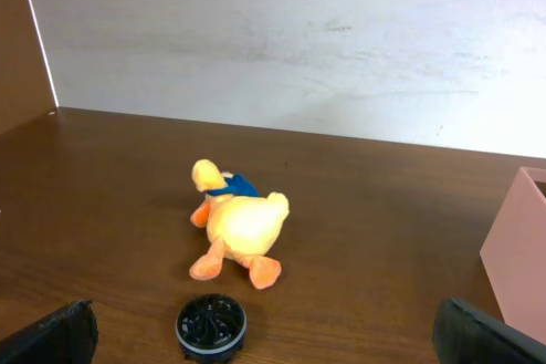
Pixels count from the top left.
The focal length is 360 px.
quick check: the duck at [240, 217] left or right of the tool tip left
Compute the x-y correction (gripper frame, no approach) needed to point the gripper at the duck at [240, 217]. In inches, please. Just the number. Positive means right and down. -1.0, 3.5
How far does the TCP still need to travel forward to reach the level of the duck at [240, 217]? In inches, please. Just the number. 8.2
